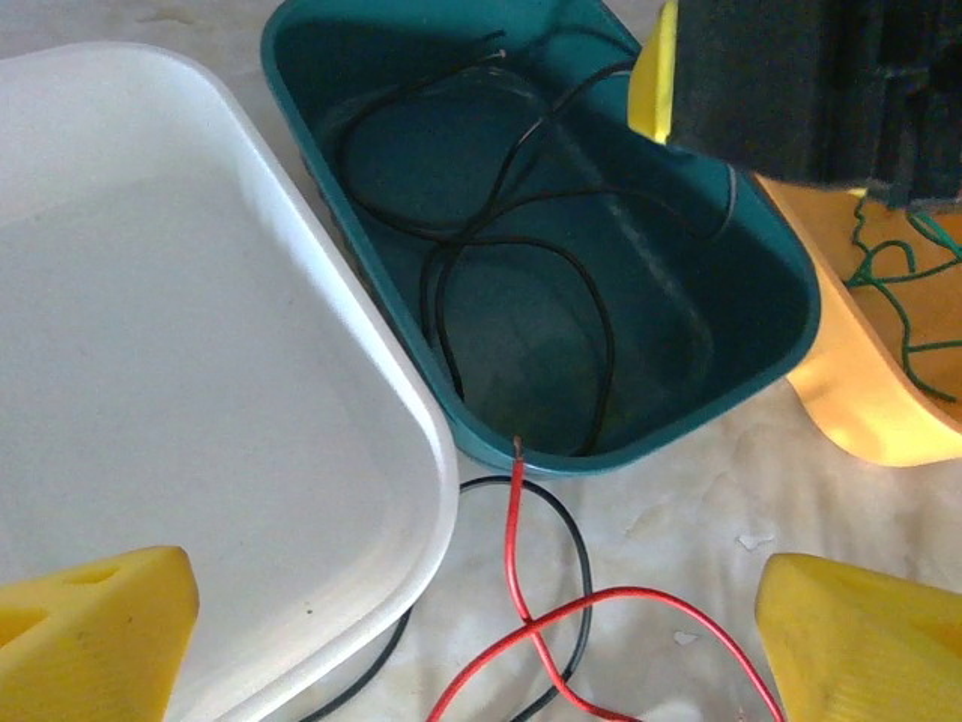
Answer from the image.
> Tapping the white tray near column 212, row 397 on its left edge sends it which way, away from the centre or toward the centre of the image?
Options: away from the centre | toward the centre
toward the centre
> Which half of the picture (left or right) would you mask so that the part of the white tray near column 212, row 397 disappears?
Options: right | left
left
